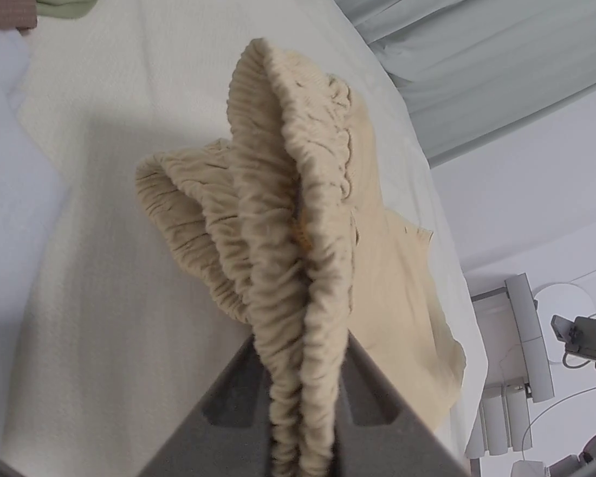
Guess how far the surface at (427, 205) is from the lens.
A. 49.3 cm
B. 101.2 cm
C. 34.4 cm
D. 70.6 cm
D
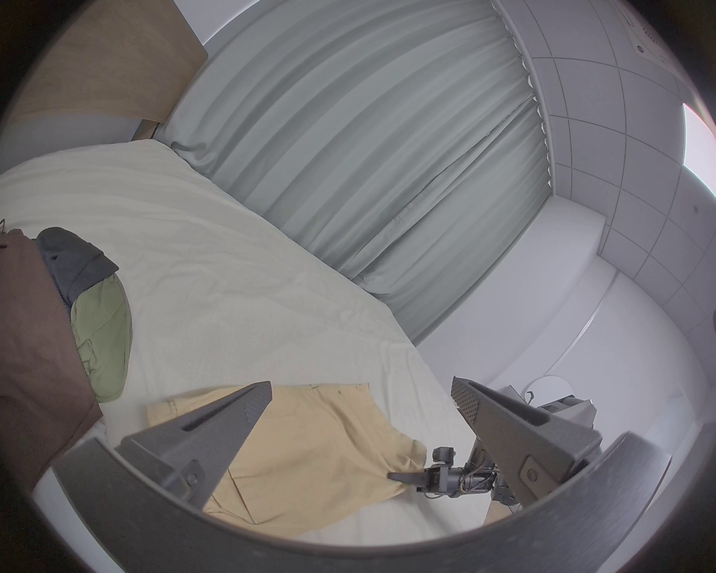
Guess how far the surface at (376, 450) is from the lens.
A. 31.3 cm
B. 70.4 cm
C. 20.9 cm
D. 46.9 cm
A
